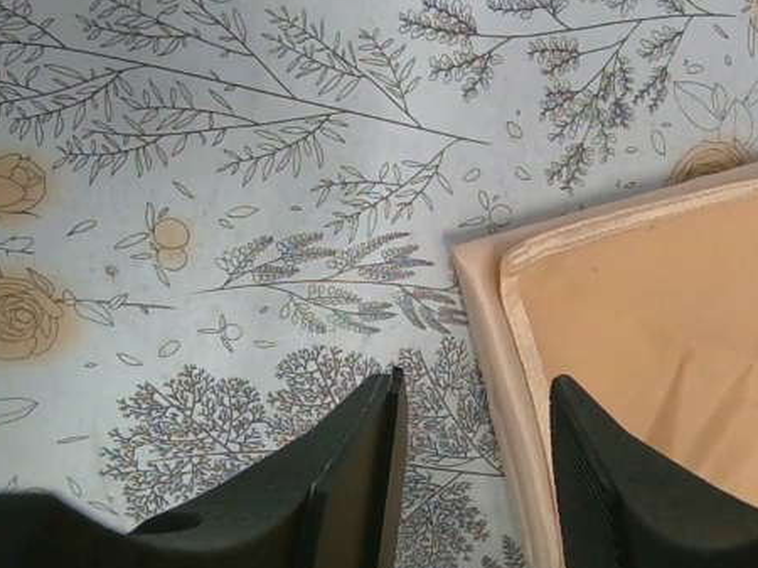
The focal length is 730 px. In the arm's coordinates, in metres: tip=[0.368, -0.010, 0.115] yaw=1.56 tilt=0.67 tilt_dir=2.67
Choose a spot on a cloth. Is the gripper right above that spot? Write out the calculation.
Cloth: at (184, 93)
Spot straight below the gripper: (374, 265)
Gap right in the picture ≈ -0.054 m
Gap up in the picture ≈ 0.055 m
Picture right, in the arm's axes = (cos(yaw), sin(yaw)) = (cos(1.56), sin(1.56)) = (0.011, 1.000)
Picture up, in the arm's axes = (-sin(yaw), cos(yaw)) = (-1.000, 0.011)
Move = gap right × picture right + gap up × picture up = -0.054 × (0.011, 1.000) + 0.055 × (-1.000, 0.011) = (-0.056, -0.053) m
New position = tip + move = (0.368, -0.010) + (-0.056, -0.053) = (0.312, -0.063) m
Length of the move = √((-0.056)² + (-0.053)²) = 0.077 m
Lined up (within 0.02 m)? 0.077 ≥ 0.02, so no
